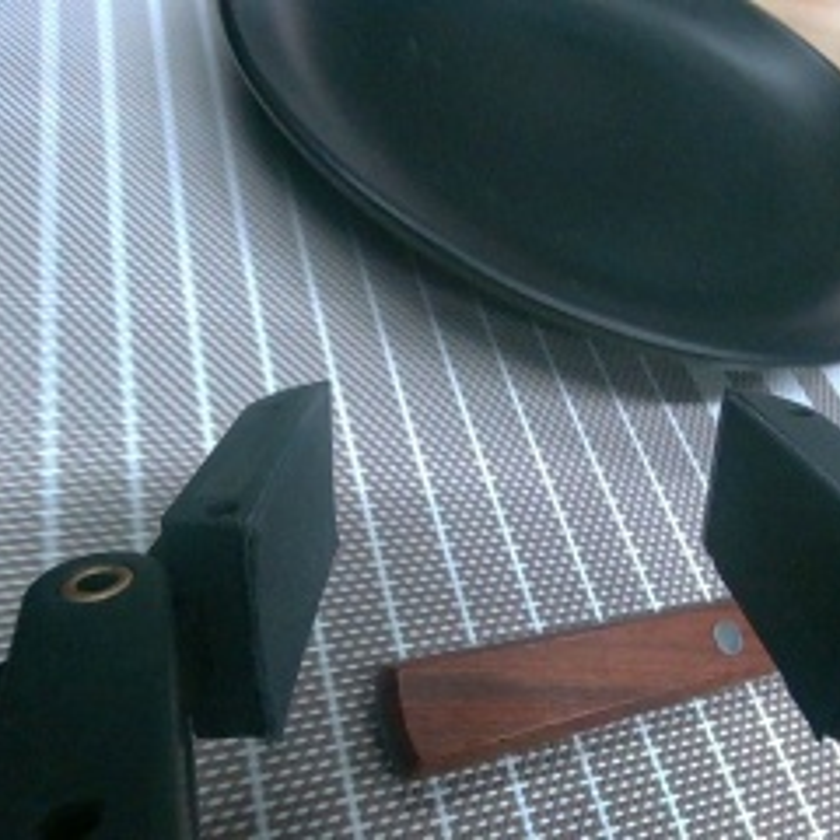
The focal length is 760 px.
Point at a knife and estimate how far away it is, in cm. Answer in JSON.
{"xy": [579, 680], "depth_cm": 11.9}
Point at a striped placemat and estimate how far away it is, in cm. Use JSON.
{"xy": [134, 281], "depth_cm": 15.1}
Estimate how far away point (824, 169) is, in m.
0.243
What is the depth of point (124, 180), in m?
0.165
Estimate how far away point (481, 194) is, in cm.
19.6
